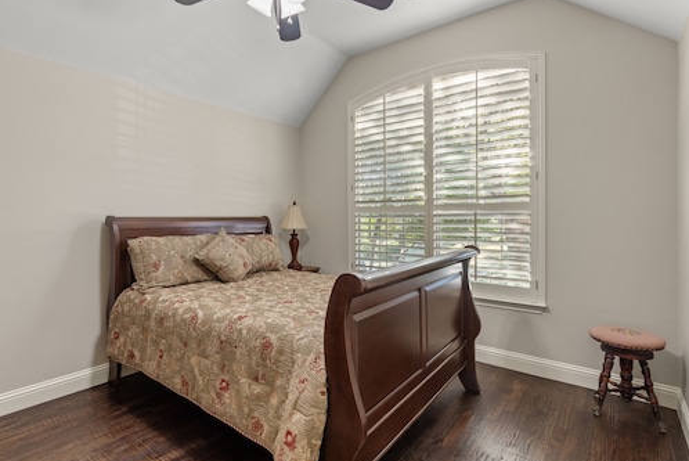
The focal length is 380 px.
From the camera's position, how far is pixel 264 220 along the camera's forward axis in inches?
158

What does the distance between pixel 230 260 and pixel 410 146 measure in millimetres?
1927

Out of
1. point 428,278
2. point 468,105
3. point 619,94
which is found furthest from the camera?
point 468,105

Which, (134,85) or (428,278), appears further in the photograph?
(134,85)

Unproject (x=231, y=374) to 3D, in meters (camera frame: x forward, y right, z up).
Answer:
(1.83, -0.56, -0.70)

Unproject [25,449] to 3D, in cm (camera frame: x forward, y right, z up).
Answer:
(197, -174, -119)

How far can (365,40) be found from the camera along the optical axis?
142 inches

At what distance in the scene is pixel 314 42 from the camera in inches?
141

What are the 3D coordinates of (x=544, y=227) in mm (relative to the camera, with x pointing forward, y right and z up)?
(2972, 1503, 23)

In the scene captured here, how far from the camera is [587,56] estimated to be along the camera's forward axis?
2.79 m

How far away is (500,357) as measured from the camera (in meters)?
3.21

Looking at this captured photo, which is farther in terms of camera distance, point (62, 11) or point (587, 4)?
point (587, 4)

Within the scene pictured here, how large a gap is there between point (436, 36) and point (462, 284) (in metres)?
2.20

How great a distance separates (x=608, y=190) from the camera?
2756mm

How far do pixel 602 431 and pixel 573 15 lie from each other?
2.77 metres

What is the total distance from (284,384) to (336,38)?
3.16 meters

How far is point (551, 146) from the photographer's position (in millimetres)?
2932

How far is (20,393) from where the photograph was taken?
92.9 inches

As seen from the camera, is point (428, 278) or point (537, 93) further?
point (537, 93)

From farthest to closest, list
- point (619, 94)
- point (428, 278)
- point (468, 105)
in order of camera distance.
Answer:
point (468, 105)
point (619, 94)
point (428, 278)

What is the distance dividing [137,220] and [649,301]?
3.70 m

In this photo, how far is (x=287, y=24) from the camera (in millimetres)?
2079

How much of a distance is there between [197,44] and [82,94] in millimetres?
947
